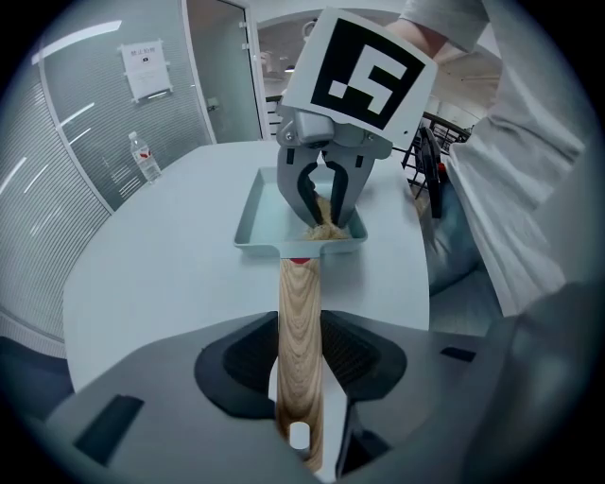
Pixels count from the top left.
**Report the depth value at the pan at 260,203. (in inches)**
10.1 inches, roughly.

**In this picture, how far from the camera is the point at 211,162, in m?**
0.421 metres from the camera.

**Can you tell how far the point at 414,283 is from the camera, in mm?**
Roughly 158 millimetres from the viewpoint.

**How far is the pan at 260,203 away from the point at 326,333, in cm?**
I get 23.4 centimetres.

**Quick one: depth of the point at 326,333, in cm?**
The camera is 8.7 centimetres from the point at 326,333.

